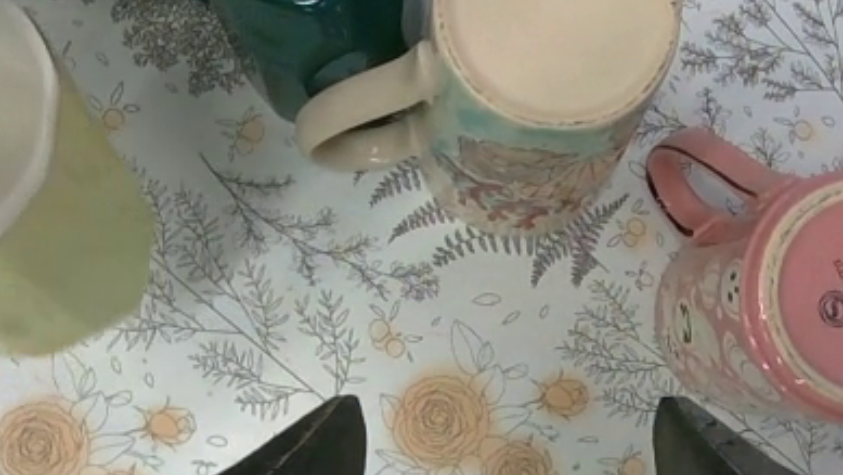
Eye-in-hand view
If the robot was trying to centre the salmon-pink mug near (824, 302), did its aim overshoot to the right?
Answer:
no
Which is horizontally closer to the right edge of the image, the cream mug near (527, 90) or the salmon-pink mug near (824, 302)?
Answer:
the salmon-pink mug
